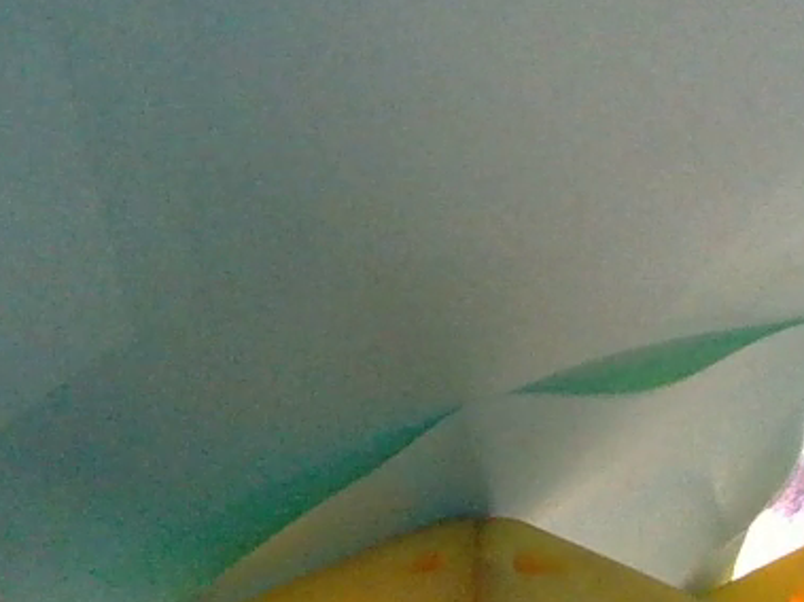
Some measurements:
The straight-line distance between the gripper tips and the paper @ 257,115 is 0.06 metres.
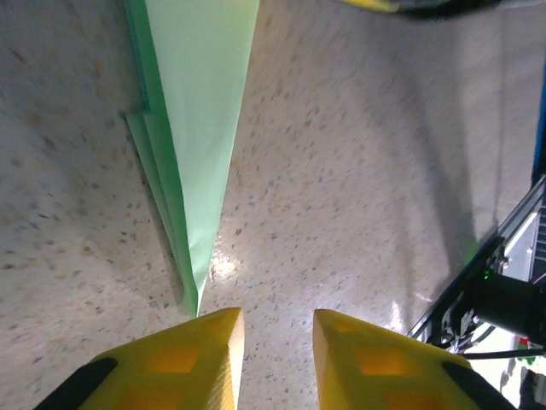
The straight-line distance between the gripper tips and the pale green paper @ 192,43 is 0.11 metres.
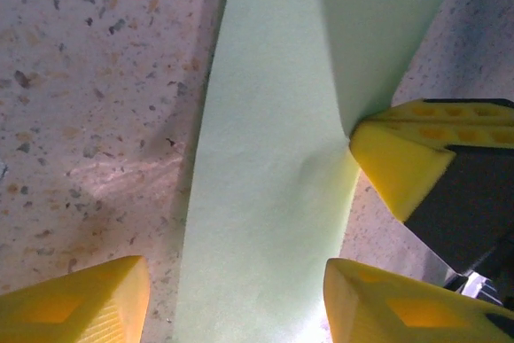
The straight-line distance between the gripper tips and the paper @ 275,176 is 0.05 metres.
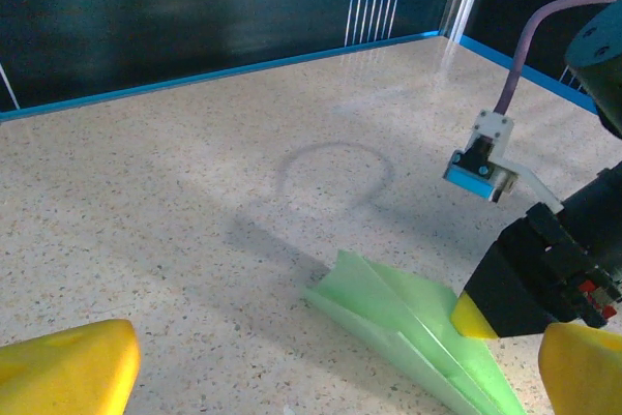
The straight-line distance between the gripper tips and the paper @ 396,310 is 0.20 metres.
